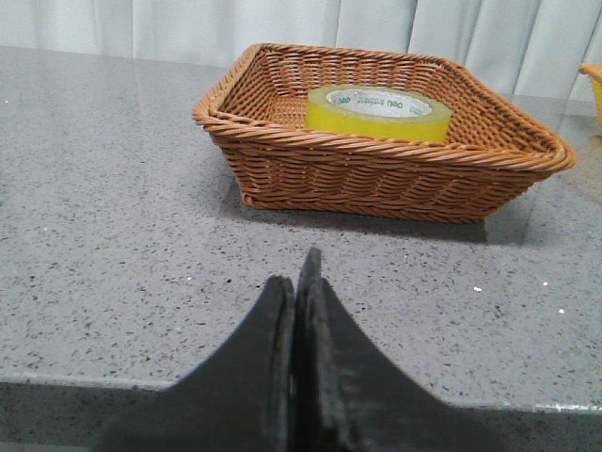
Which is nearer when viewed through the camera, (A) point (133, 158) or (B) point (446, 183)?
(B) point (446, 183)

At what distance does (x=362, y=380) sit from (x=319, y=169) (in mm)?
219

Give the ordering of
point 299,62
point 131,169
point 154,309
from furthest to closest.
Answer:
point 299,62 → point 131,169 → point 154,309

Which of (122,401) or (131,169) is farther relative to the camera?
(131,169)

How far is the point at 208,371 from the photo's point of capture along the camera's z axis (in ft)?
0.23

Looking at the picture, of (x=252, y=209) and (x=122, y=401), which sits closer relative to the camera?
(x=122, y=401)

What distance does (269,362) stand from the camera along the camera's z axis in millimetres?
74

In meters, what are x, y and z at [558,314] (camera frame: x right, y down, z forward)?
(0.136, 0.058, 0.247)

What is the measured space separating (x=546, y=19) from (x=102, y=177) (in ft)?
2.27

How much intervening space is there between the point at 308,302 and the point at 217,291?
0.468 feet

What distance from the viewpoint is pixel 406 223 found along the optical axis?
1.054 feet

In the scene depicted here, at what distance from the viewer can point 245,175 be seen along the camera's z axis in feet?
0.99

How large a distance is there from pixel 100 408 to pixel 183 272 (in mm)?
81

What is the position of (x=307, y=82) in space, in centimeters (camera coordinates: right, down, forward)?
(0.7, -15.0, 56.5)

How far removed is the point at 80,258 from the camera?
252 millimetres

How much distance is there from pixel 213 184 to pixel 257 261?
0.351 feet

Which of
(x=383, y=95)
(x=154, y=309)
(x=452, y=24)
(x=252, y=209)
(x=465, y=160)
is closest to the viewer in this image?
(x=154, y=309)

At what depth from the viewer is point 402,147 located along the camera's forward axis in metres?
0.26

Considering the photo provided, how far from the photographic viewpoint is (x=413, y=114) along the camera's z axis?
0.38m

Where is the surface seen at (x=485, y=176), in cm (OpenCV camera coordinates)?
(11.0, -1.7, 27.8)

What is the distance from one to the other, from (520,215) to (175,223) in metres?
0.25

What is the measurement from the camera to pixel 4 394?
0.18m

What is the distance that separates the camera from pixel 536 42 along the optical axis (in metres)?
0.73
